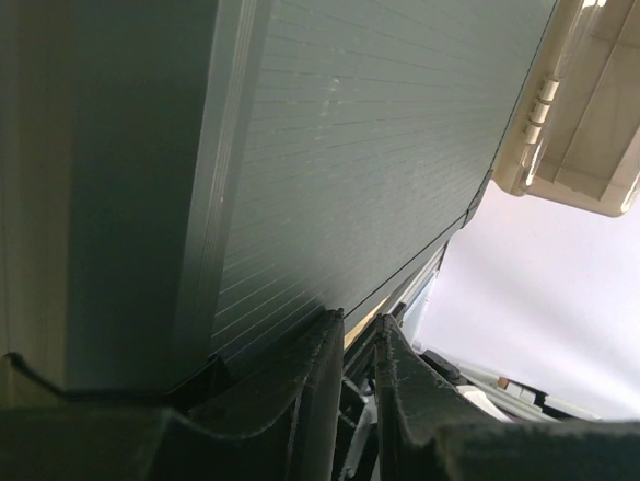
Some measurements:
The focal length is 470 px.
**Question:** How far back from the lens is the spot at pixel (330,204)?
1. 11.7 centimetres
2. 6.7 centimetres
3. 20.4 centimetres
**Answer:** 1

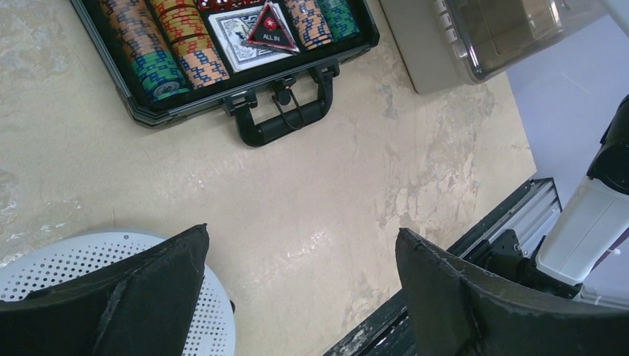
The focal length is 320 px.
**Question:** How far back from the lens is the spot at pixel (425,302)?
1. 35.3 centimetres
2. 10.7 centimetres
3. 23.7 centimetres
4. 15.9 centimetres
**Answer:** 2

